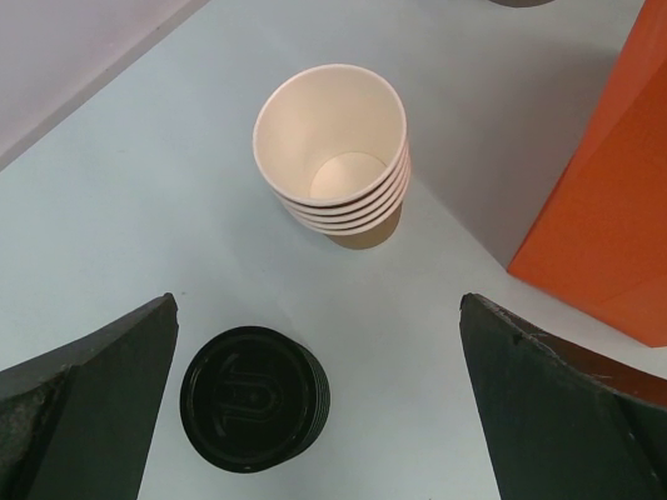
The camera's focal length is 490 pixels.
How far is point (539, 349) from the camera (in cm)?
9.9
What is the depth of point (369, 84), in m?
0.29
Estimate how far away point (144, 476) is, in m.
0.38
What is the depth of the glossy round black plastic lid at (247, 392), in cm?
31.1
